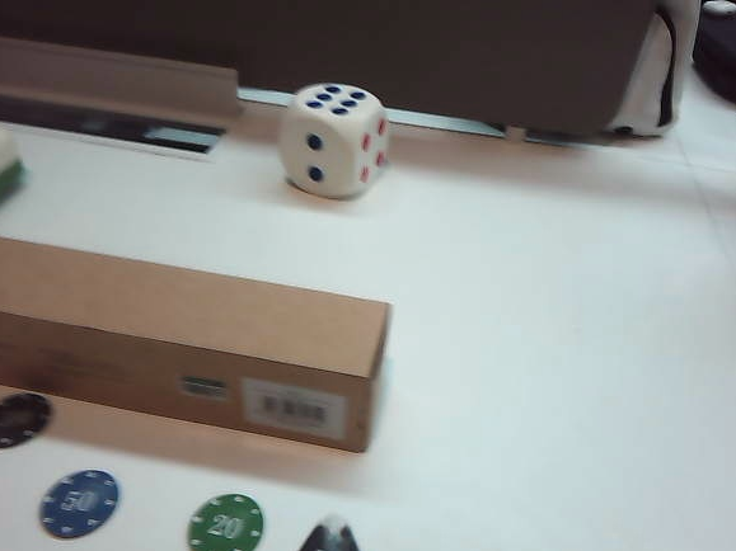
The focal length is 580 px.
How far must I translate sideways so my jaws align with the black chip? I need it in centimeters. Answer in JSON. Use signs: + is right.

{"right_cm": -21.6}

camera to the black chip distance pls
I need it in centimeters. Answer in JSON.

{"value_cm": 34.5}

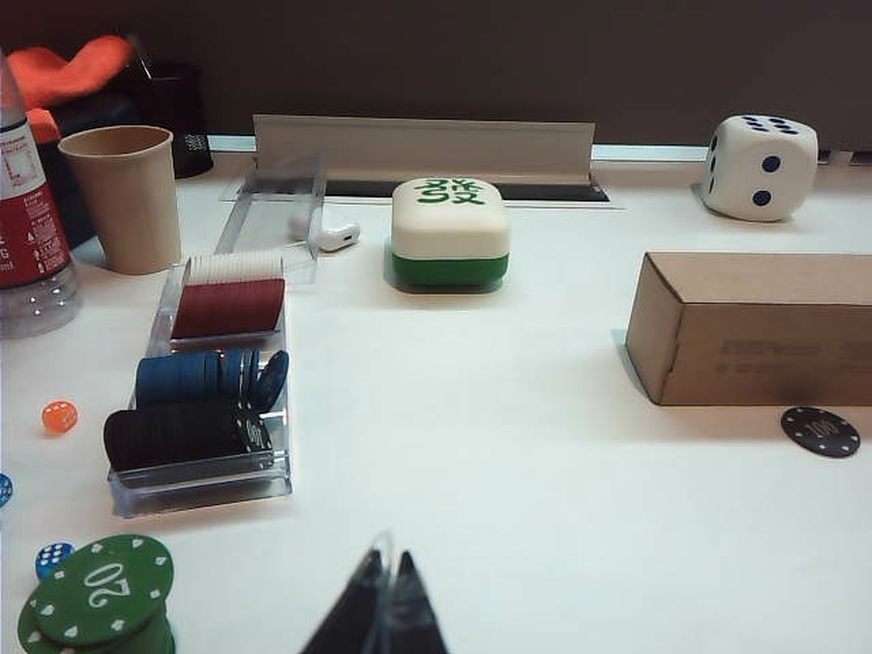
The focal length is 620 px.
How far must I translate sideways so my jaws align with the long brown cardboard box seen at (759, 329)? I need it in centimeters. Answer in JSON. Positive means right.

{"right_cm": 17.3}

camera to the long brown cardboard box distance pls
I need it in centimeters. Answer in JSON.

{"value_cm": 33.0}

